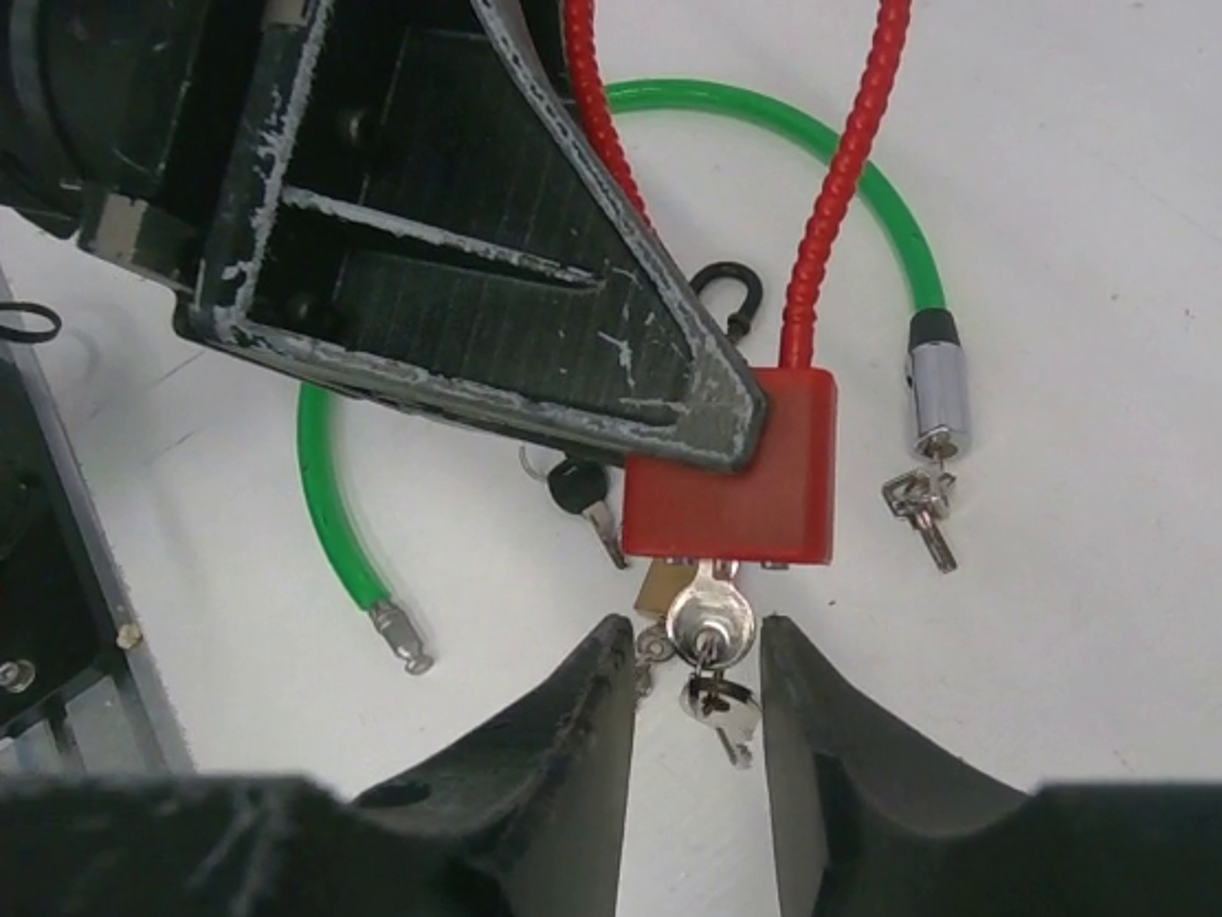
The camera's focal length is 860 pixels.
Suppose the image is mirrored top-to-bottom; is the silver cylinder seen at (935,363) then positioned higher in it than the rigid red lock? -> No.
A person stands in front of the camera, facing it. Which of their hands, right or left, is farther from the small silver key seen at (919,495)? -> Right.
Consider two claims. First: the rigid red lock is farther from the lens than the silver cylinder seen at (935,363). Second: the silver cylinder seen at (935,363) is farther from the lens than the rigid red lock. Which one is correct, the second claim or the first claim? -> The second claim.
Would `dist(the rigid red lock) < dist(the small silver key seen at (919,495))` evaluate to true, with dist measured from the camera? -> Yes.
